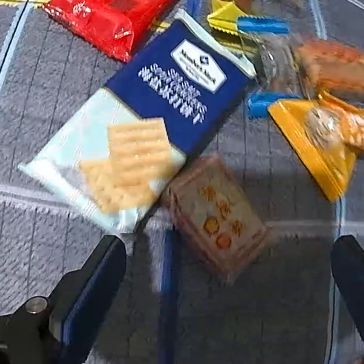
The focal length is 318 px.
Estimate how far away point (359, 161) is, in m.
0.216
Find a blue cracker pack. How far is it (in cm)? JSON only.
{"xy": [149, 119], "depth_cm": 14.2}
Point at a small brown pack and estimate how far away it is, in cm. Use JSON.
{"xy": [216, 217], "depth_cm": 13.8}
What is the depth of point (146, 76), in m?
0.146
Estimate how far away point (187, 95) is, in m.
0.154
